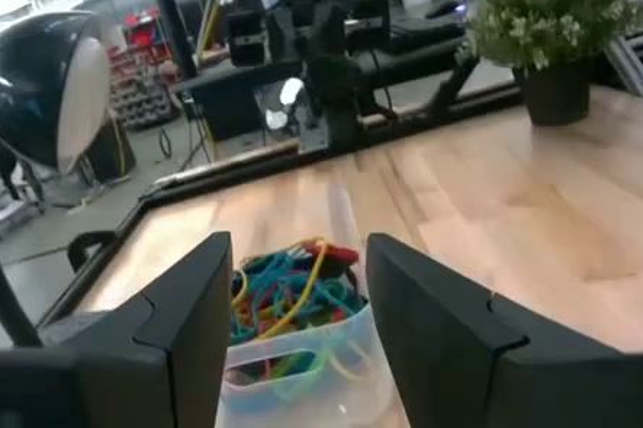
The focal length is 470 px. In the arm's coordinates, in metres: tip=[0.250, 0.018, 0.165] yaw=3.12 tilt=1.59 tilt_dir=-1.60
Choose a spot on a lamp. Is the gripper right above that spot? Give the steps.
Lamp: at (29, 74)
Where the gripper would land: below the image
Gap right in the image: about -0.153 m
Gap up in the image: about 0.224 m
Image right, in the arm's axes = (cos(yaw), sin(yaw)) = (cos(3.12), sin(3.12)) = (-1.000, 0.022)
Image up, in the arm's axes = (-sin(yaw), cos(yaw)) = (-0.022, -1.000)
Move = gap right * image right + gap up * image up = -0.153 * (-1.000, 0.022) + 0.224 * (-0.022, -1.000) = (0.148, -0.227) m
New position = tip + move = (0.250, 0.018) + (0.148, -0.227) = (0.398, -0.209) m
Length of the move = sqrt(0.148^2 + (-0.227)^2) = 0.271 m
Lined up (within 0.02 m)? 0.271 >= 0.02, so no
